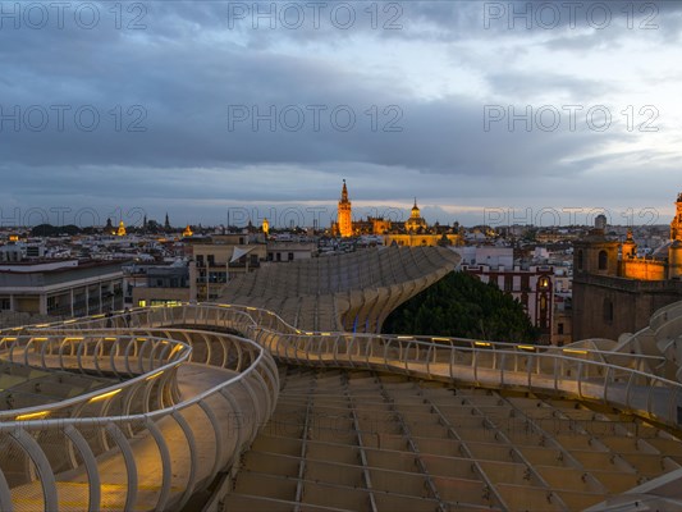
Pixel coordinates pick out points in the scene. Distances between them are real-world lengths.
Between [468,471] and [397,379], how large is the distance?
22.2 feet

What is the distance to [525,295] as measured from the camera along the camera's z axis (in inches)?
1948

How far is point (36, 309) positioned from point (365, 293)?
70.1ft

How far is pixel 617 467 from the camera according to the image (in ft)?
25.4

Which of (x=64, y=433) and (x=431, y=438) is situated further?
(x=431, y=438)

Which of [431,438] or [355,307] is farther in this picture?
[355,307]

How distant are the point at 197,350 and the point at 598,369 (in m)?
8.90

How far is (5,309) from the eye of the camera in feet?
121

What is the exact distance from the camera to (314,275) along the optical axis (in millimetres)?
35567

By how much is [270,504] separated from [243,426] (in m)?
0.91

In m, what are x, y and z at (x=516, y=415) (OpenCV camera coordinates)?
(2.79, 2.53, 9.92)

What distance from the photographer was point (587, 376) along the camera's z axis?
11.0 meters

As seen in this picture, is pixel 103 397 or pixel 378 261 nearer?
pixel 103 397

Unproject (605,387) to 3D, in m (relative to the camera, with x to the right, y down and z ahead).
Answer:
(4.32, 2.14, 10.14)

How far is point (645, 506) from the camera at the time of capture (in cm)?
450

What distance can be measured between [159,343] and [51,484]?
7.97 metres

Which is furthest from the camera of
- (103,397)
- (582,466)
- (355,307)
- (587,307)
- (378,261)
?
(587,307)

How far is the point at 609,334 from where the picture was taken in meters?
43.1

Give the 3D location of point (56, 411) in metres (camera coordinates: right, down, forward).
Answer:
(-2.53, 1.39, 5.64)

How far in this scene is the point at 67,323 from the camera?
61.5ft

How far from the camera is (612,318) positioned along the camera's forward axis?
4292 cm

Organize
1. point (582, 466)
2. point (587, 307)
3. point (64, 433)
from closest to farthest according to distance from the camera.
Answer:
point (64, 433) < point (582, 466) < point (587, 307)

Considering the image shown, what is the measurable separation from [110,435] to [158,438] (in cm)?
41
